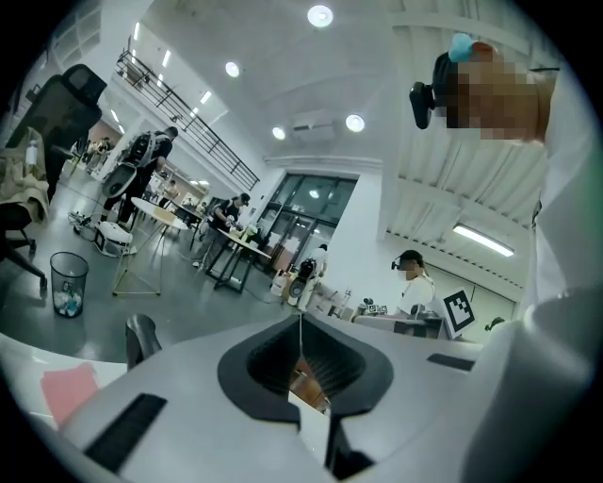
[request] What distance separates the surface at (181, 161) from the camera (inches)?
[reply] approx. 172.5in
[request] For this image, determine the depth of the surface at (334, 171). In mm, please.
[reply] approx. 4839mm
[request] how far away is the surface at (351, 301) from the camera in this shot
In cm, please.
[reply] approx. 335.3cm
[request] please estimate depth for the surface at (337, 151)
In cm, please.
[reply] approx. 467.0cm
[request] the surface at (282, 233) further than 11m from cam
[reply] no
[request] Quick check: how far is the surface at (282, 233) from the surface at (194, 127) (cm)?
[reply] approx. 542.6cm
